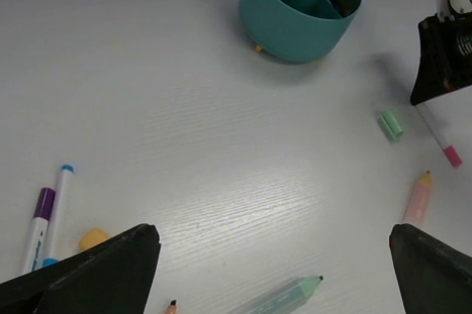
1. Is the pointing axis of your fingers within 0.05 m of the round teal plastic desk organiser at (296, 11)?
no
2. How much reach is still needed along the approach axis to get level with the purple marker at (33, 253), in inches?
3.4
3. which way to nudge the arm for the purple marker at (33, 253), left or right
left
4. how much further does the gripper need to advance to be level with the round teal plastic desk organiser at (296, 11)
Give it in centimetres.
35.7
